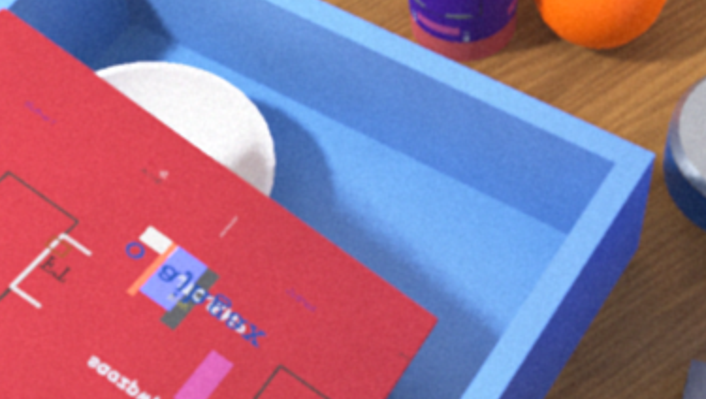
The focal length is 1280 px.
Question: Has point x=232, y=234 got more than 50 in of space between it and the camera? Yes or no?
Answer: no

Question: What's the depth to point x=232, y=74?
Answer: 25.9 in

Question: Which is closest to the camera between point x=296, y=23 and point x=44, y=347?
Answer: point x=44, y=347

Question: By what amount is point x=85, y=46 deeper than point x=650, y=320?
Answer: 3.8 in

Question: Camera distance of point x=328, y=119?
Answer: 25.1 in

